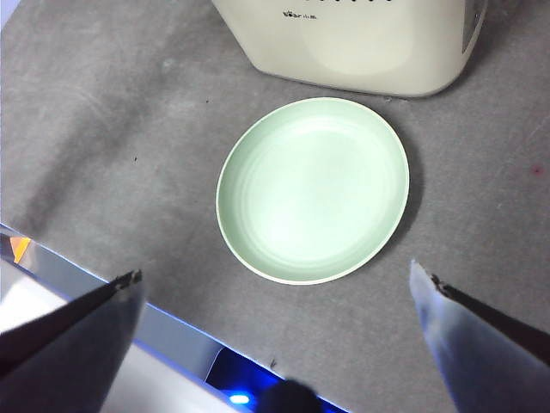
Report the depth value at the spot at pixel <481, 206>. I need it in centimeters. Estimated at 34.3 cm.
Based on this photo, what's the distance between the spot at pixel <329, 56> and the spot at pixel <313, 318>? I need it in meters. The distance is about 0.246 m.
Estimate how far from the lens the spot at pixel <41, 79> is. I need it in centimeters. About 63.3 cm.
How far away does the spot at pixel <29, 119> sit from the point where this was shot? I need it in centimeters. The depth is 61.0 cm.
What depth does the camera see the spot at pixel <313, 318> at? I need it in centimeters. Close to 36.3 cm.
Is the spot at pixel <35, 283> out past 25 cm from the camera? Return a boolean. True
